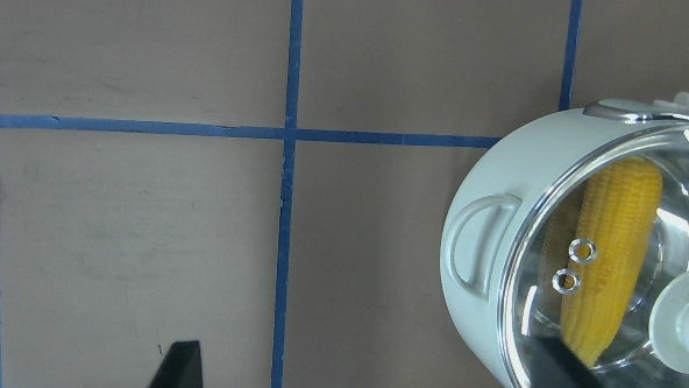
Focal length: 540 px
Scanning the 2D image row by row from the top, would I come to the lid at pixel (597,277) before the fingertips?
Yep
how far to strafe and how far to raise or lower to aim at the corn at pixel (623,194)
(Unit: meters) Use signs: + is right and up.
[0.208, 0.007]
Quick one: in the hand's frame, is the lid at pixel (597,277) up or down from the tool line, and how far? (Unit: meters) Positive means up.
-0.058
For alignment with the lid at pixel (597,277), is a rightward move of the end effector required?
Yep
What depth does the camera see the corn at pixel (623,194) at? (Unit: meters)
0.391
